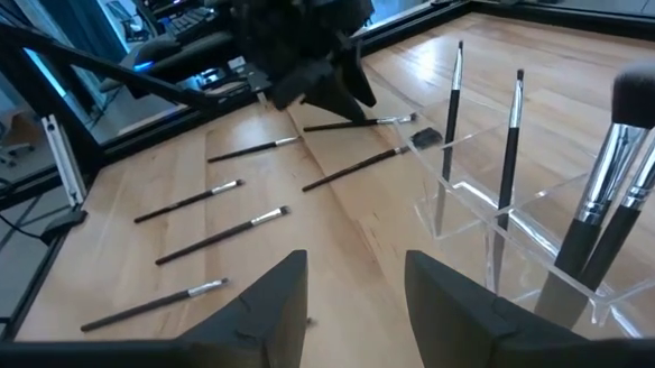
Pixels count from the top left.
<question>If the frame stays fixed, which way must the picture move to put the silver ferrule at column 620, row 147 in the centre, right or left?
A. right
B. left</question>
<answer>B.</answer>
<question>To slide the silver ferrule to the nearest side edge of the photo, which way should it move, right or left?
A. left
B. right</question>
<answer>B.</answer>
